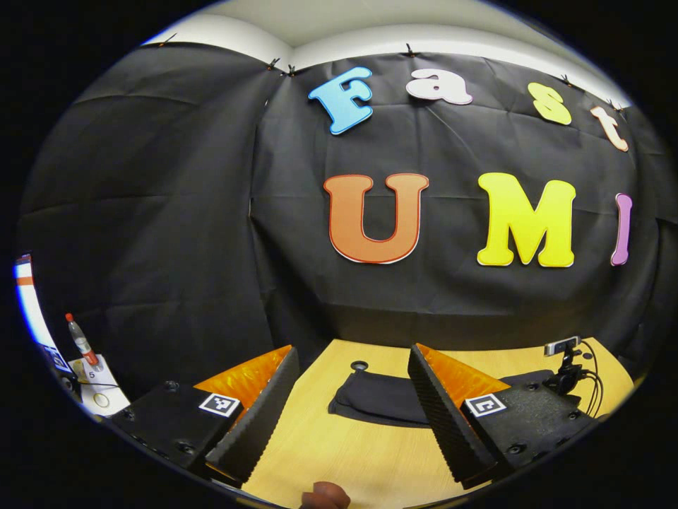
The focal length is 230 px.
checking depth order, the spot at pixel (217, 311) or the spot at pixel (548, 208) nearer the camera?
The spot at pixel (548, 208)
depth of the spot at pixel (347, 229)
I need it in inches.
Around 27.9in
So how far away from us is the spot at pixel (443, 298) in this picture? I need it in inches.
Around 23.9in
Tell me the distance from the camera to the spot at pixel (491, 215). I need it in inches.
Around 20.9in
